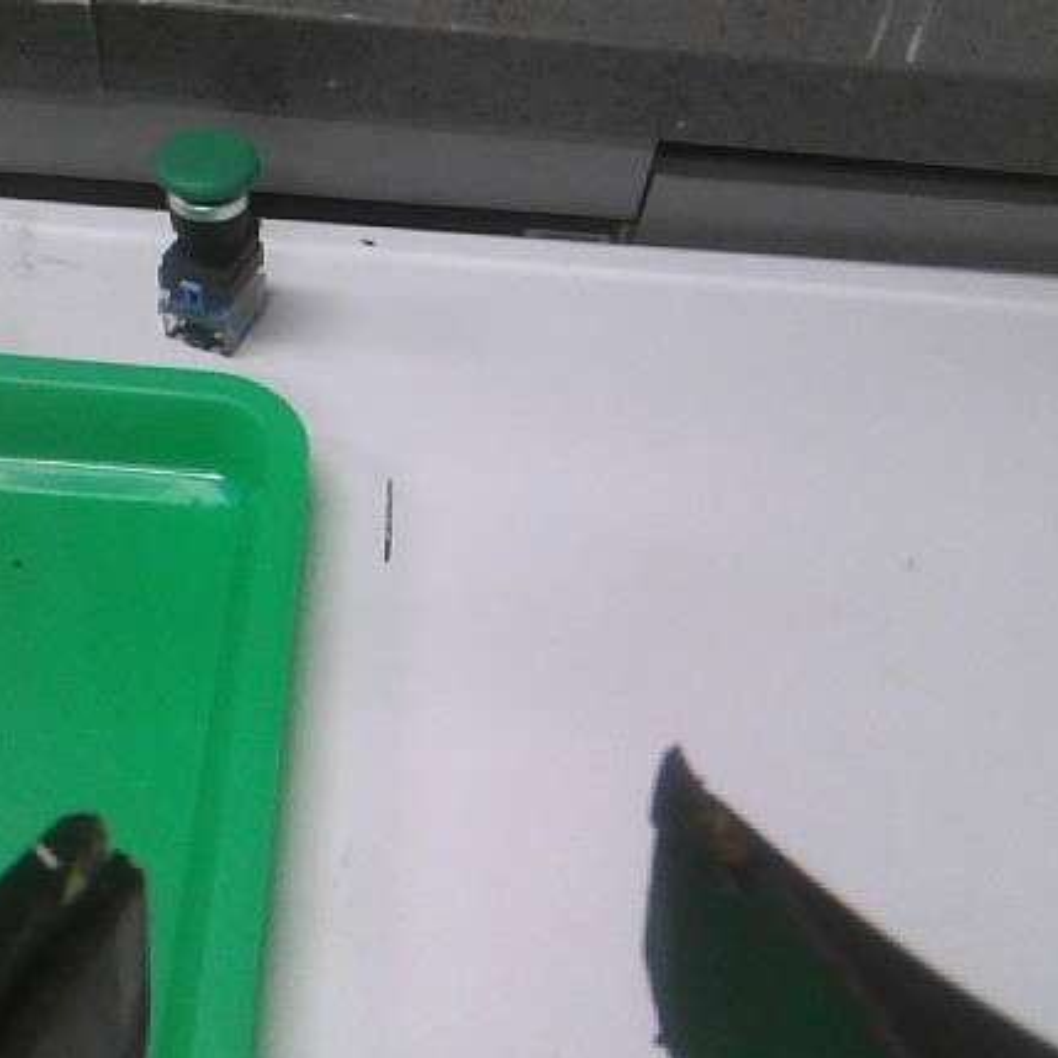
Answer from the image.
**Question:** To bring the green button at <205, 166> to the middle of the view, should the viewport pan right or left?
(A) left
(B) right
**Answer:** A

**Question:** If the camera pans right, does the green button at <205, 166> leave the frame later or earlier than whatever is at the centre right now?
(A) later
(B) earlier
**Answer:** B

